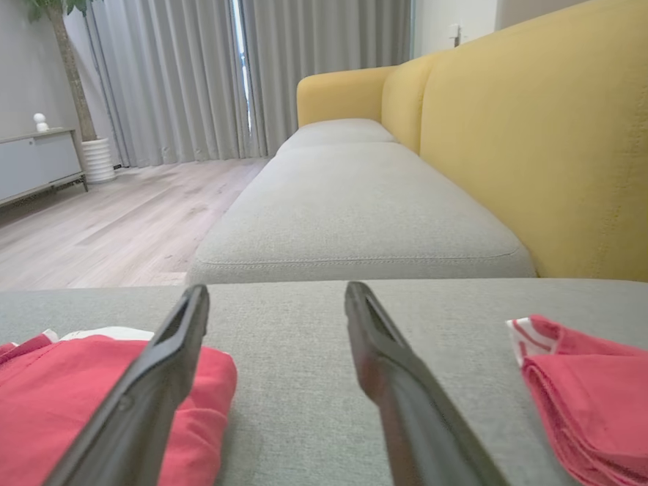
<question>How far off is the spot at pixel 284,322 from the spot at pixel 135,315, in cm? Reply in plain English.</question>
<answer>My estimate is 15.6 cm.</answer>
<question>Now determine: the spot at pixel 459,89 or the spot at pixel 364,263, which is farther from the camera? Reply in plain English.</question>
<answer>Probably the spot at pixel 459,89.</answer>
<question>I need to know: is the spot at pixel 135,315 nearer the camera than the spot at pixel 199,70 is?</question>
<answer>Yep</answer>
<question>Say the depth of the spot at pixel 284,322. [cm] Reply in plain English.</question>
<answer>Around 32.5 cm.</answer>
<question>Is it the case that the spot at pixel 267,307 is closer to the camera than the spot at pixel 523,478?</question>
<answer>Nope</answer>
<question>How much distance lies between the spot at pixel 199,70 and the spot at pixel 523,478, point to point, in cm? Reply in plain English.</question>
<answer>About 380.4 cm apart.</answer>
